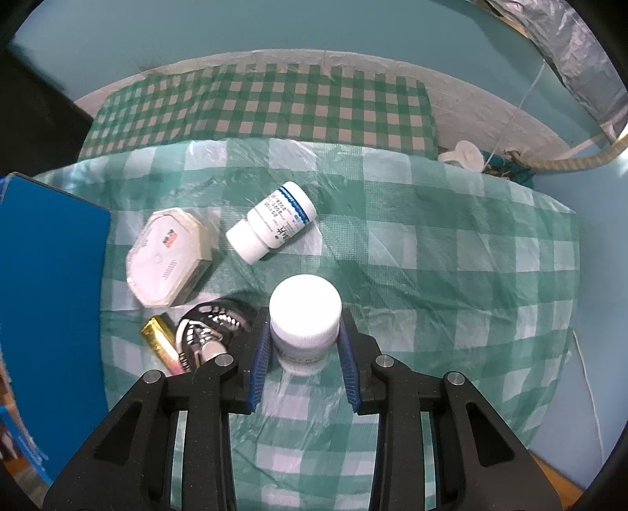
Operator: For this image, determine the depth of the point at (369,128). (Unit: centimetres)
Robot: It's roughly 51.8 centimetres from the lens.
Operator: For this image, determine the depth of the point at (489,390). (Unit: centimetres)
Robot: It's roughly 13.4 centimetres from the lens.
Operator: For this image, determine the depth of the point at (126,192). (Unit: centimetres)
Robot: It's roughly 16.4 centimetres from the lens.
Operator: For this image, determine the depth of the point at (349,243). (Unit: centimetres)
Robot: It's roughly 15.3 centimetres from the lens.
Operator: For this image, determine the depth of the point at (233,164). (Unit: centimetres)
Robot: It's roughly 16.1 centimetres from the lens.
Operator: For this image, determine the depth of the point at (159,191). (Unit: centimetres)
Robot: It's roughly 16.2 centimetres from the lens.
